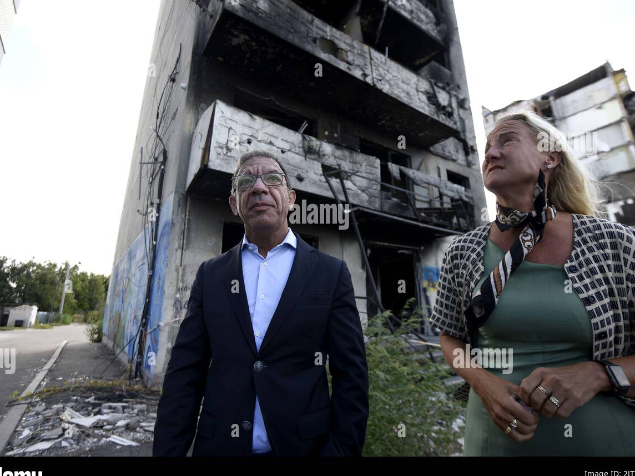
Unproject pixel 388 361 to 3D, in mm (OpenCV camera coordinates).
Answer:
(741, 1306, 3064)

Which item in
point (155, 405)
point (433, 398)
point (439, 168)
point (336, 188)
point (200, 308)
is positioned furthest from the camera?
point (439, 168)

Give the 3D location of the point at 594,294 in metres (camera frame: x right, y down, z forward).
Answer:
(1.01, 0.21, 1.07)

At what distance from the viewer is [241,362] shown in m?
1.35

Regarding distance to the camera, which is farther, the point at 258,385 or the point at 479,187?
the point at 479,187

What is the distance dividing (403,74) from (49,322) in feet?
112

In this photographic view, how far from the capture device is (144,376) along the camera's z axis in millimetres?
6253

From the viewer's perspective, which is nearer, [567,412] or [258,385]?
[567,412]

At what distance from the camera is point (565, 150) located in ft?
4.57

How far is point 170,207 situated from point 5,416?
414 cm

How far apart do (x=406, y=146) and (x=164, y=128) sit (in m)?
8.18

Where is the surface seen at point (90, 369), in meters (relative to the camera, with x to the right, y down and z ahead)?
(-6.01, 3.49, 7.69)

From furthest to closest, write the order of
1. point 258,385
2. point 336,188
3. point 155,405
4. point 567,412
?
point 336,188 > point 155,405 > point 258,385 > point 567,412

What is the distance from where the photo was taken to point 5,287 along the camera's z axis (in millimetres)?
5980

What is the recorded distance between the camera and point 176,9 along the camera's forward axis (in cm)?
1029

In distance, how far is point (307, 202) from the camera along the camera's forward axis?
24.5 ft

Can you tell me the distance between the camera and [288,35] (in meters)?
6.89

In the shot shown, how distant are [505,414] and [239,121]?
243 inches

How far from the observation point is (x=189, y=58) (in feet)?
23.7

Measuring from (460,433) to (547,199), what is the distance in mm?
2458

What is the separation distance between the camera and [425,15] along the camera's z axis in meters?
11.2

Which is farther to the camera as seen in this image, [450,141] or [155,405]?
[450,141]

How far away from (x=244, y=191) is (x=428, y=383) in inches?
99.4
